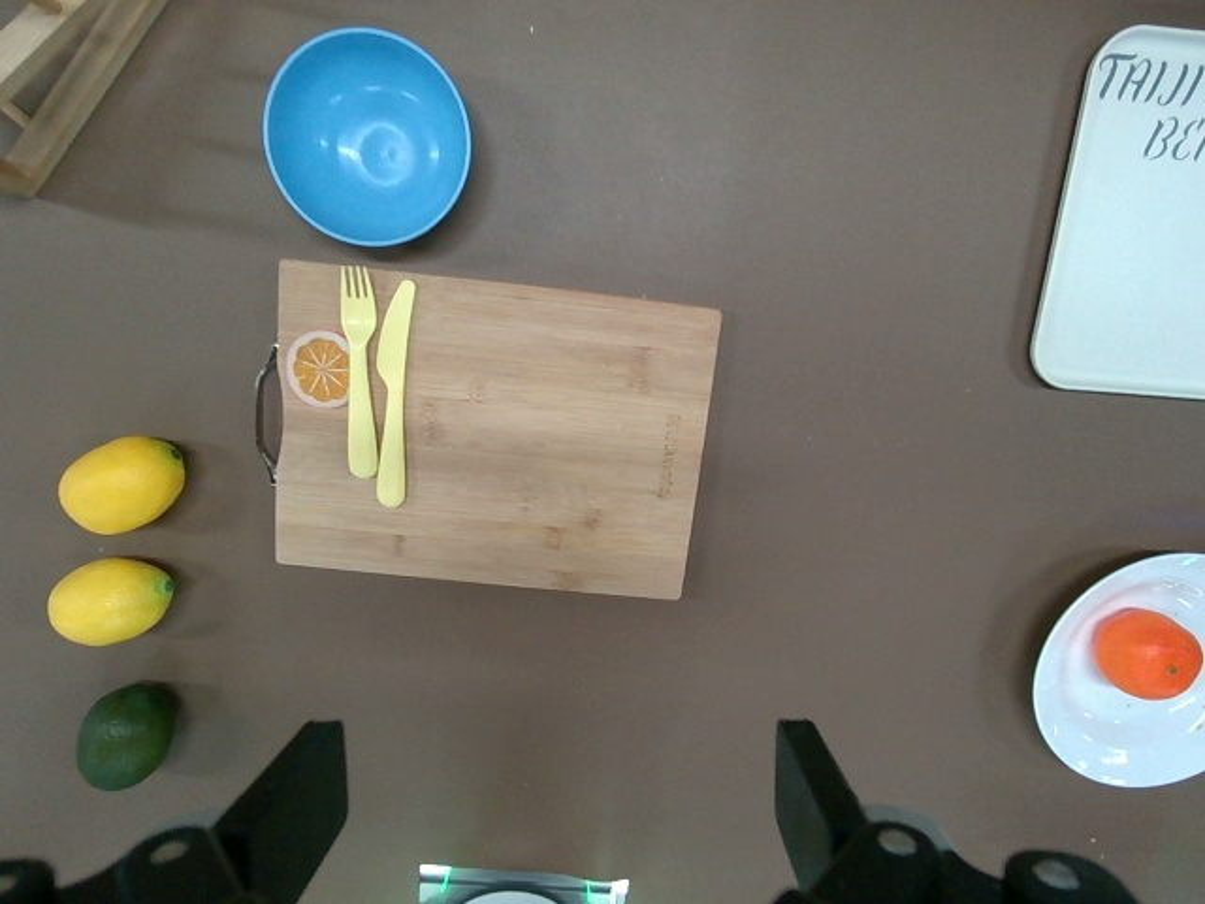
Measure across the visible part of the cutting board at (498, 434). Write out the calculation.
Actual size ≈ 32.6 cm
Opposite edges: (283, 410), (701, 457)
Apparent size = sqrt((701 - 283)^2 + (457 - 410)^2) = 421 px
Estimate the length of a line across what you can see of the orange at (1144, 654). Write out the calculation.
Actual size ≈ 7.2 cm
Opposite edges: (1118, 688), (1172, 620)
Apparent size = sqrt((1172 - 1118)^2 + (688 - 620)^2) = 87 px
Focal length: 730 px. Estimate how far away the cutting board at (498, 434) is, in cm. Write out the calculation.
Distance from the camera = focal length * actual size / apparent size = 730 * 32.6 / 421 = 56.5 cm
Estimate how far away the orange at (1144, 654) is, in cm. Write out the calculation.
Distance from the camera = focal length * actual size / apparent size = 730 * 7.2 / 87 = 60.4 cm
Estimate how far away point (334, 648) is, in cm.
61.4
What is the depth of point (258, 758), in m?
0.63
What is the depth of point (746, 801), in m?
0.67
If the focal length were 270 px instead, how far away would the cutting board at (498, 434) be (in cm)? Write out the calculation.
Distance from the camera = focal length * actual size / apparent size = 270 * 32.6 / 421 = 20.9 cm
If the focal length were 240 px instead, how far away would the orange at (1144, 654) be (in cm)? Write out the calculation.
Distance from the camera = focal length * actual size / apparent size = 240 * 7.2 / 87 = 19.9 cm
